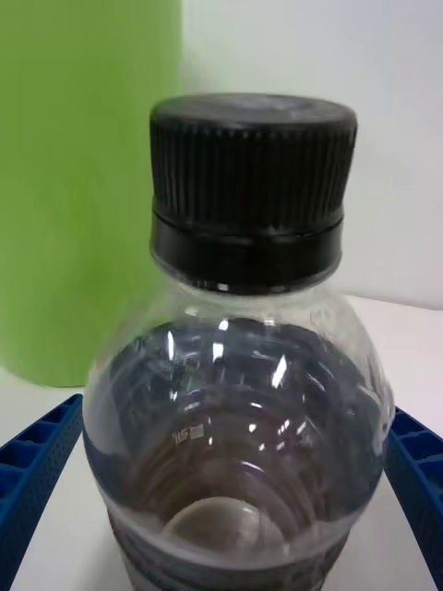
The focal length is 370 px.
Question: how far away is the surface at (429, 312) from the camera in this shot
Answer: 0.307 m

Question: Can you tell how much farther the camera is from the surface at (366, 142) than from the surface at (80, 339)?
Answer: 0.050 m

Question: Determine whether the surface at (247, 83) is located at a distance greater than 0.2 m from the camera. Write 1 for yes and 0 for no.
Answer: 1

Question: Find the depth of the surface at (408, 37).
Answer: 0.224 m

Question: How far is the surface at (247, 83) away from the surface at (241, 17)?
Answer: 0.039 m

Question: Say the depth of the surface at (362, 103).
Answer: 0.249 m

